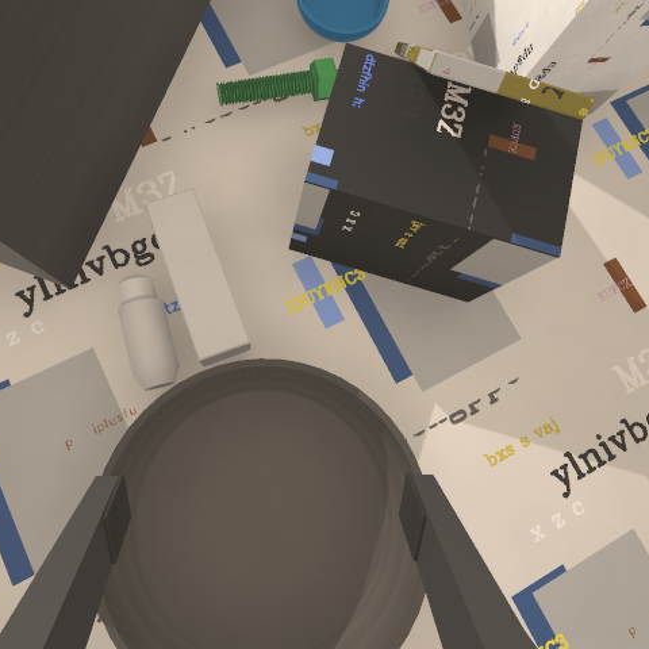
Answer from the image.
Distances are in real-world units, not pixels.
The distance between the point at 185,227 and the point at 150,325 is 1.9 inches.
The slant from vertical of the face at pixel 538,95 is 44°.
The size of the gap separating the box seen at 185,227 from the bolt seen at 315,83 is 2.3 inches.
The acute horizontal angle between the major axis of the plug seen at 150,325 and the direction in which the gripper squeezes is 74°.
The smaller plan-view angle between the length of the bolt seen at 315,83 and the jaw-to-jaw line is 12°.
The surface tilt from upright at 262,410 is 90°.
